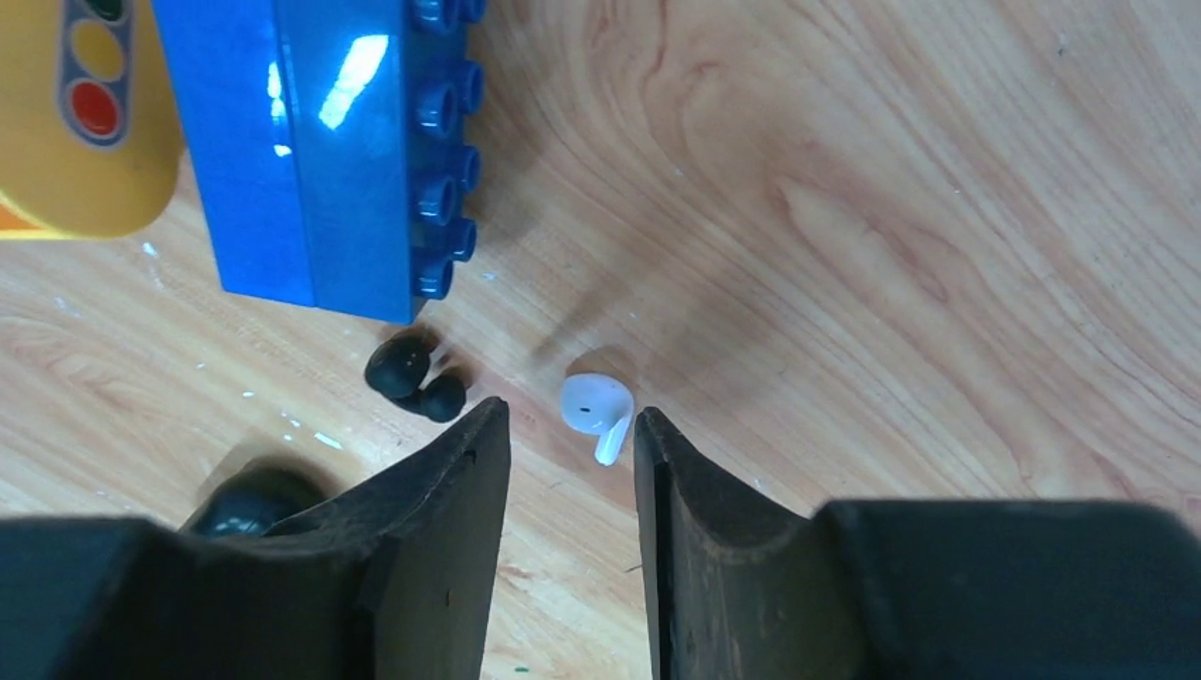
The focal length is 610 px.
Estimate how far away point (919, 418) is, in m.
0.152
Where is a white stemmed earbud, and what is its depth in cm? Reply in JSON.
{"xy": [595, 405], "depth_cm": 15.5}
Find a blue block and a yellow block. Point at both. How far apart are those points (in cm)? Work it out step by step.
Blue block: at (326, 142), depth: about 9.8 cm
Yellow block: at (87, 115), depth: about 9.9 cm
Gap across the image: about 4.1 cm
Depth gap = 9.9 - 9.8 = 0.1 cm
Total distance = sqrt(gap across the image^2 + depth gap^2) = sqrt(4.1^2 + 0.1^2) = 4.1 cm
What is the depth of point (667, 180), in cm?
12.6
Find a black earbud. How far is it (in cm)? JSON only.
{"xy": [414, 377], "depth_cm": 15.0}
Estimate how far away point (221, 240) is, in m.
0.111
